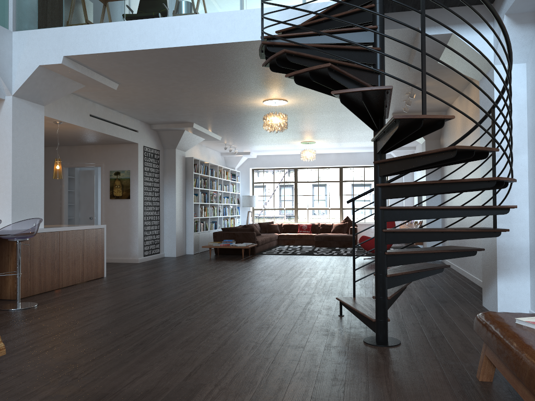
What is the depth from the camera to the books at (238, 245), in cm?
1068.0
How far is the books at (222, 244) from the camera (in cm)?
1077.0
